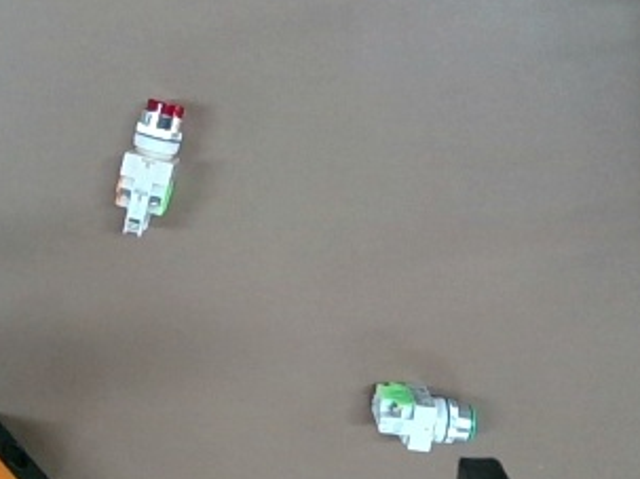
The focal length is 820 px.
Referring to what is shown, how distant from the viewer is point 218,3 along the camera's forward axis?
50.1 centimetres

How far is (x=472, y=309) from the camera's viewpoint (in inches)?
21.87

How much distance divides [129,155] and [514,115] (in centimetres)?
24.4

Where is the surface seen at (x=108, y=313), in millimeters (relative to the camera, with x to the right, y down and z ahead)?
(-141, 49, 542)

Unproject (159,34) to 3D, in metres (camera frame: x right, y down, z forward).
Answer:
(-0.102, -0.129, 0.503)

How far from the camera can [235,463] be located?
0.571 metres

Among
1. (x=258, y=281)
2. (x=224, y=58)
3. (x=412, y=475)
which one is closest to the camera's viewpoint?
(x=224, y=58)

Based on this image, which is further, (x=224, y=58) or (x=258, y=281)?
(x=258, y=281)

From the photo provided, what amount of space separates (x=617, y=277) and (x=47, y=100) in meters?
0.390

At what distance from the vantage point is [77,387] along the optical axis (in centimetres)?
55.2

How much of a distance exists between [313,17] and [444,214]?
152 millimetres

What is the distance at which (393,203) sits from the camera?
536 millimetres

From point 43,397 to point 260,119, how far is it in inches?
9.42

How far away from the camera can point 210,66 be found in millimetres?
509

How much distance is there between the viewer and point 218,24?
0.504 meters

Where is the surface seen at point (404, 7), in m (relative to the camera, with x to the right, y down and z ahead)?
(0.053, -0.146, 0.508)

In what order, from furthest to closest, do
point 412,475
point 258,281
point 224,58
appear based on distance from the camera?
point 412,475 → point 258,281 → point 224,58

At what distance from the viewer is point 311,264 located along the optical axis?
542mm

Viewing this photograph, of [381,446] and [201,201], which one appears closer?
[201,201]

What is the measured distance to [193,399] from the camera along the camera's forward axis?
0.559m

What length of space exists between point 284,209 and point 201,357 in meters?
0.115

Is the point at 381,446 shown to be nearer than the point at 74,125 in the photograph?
No

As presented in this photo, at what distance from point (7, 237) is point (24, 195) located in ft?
0.101
